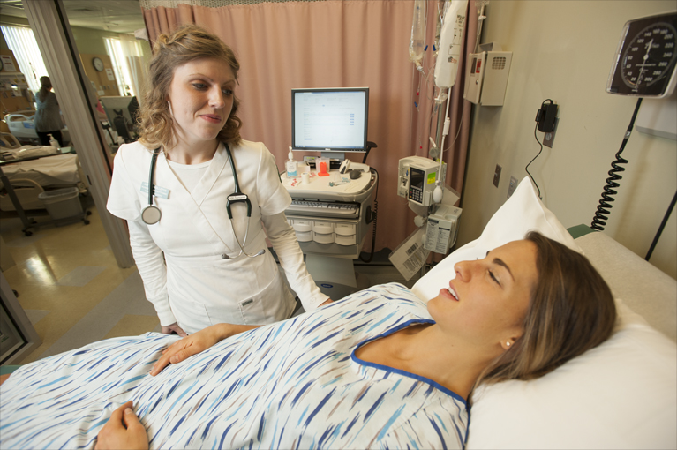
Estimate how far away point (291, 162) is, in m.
2.068
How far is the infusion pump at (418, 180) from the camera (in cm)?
169.3
